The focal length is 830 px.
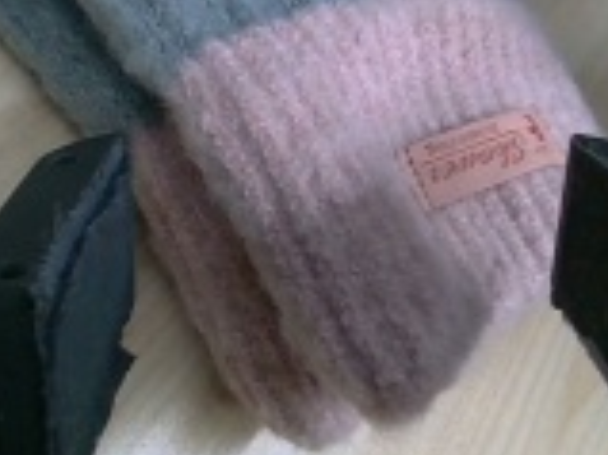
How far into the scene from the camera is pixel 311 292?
4.58 inches

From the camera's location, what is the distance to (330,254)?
11.7cm

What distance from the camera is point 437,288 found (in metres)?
0.123

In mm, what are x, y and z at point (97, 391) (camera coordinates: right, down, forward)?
(-21, 16, 85)

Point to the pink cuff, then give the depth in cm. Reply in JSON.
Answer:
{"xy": [365, 204], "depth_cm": 12.2}

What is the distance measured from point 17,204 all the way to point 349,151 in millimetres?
57

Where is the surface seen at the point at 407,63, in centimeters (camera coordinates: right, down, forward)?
(1.7, -2.7, 13.5)

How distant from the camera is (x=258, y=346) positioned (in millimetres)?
120

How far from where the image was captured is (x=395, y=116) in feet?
0.428

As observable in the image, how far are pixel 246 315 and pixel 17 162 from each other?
1.57 inches

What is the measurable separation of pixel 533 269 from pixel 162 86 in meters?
0.063

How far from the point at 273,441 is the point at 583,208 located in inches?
2.53

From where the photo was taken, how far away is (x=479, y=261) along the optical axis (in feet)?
0.419

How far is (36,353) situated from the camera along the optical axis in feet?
0.221

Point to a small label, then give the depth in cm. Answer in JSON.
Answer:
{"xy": [479, 158], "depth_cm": 13.4}

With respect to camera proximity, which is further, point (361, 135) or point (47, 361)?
point (361, 135)

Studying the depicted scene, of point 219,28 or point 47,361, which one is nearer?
point 47,361

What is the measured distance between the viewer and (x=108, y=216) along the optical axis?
8.5 cm
